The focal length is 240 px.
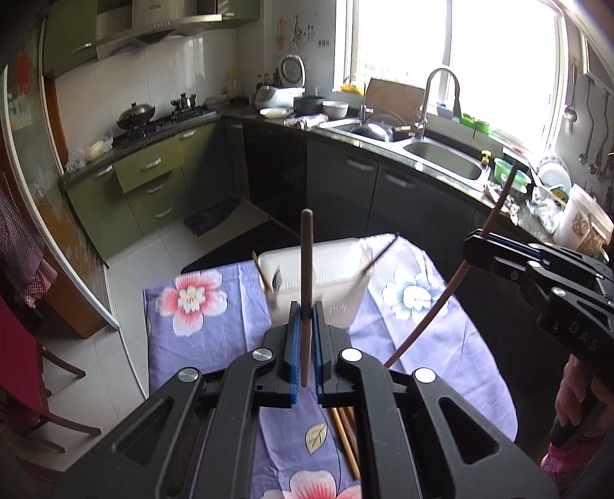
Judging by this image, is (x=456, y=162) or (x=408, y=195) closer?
(x=408, y=195)

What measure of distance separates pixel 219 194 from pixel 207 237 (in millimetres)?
432

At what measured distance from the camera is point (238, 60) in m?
1.650

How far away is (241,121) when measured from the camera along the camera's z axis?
134.3 cm

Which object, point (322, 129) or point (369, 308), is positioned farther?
point (322, 129)

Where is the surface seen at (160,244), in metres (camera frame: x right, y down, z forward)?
(-1.123, -0.056, 1.605)

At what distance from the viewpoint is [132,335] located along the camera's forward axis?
104.9cm

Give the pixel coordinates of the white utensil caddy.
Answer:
(317,284)

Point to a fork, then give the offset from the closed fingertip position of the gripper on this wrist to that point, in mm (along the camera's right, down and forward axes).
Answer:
[276,276], offset (-33, -4, 152)

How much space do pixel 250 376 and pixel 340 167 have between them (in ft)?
3.375

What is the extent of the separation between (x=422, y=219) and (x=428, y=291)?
45.3cm

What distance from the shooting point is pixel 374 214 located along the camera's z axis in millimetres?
989

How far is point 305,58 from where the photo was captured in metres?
1.317

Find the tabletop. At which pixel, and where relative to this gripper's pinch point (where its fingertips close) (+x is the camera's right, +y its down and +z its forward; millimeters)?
[214,346], offset (-156, 130, 236)

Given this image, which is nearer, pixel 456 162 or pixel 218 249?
pixel 456 162

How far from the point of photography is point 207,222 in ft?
5.774

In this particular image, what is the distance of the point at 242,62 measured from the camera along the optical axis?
1635mm

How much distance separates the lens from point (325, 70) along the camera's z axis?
1289mm

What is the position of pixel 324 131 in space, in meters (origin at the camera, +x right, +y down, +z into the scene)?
(0.091, -0.557, 0.992)

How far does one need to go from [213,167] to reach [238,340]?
1637 mm

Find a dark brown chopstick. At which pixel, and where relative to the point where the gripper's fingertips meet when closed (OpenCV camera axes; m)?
(306, 269), offset (0.001, -0.026, -0.016)
